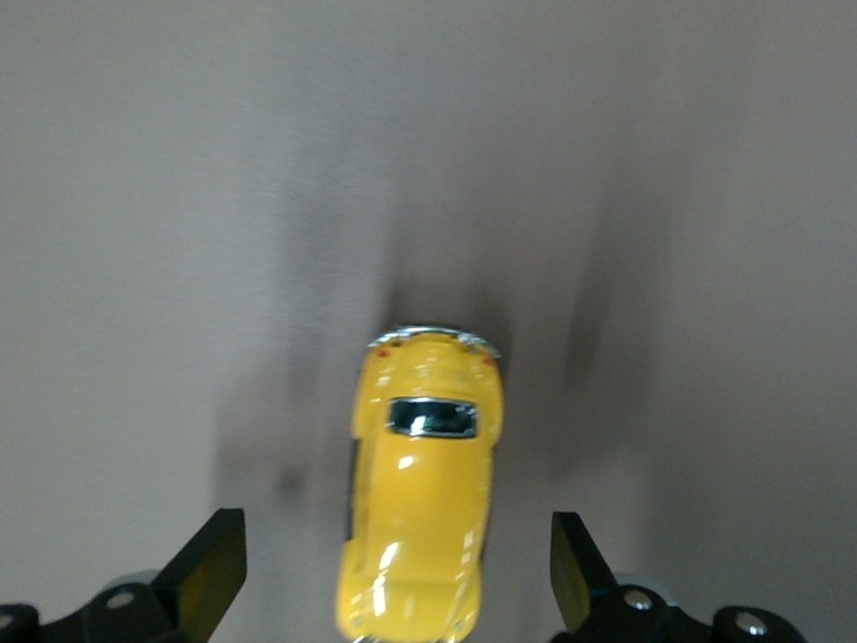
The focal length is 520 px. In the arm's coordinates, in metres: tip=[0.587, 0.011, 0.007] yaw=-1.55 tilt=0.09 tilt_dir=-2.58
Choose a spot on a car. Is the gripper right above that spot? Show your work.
Car: pixel (422, 482)
Where the gripper would land: (400, 523)
Offset right in the picture ≈ 0.007 m
Offset up in the picture ≈ 0.023 m
Picture right, in the arm's axes = (cos(yaw), sin(yaw)) = (cos(-1.55), sin(-1.55)) = (0.021, -1.000)
Picture up, in the arm's axes = (-sin(yaw), cos(yaw)) = (1.000, 0.021)
Move = offset right × picture right + offset up × picture up = 0.007 × (0.021, -1.000) + 0.023 × (1.000, 0.021) = (0.023, -0.007) m
New position = tip + move = (0.587, 0.011) + (0.023, -0.007) = (0.610, 0.004) m
Distance to move = √(0.023² + (-0.007)²) = 0.024 m
Lined up (within 0.02 m)? 0.024 ≥ 0.02, so no
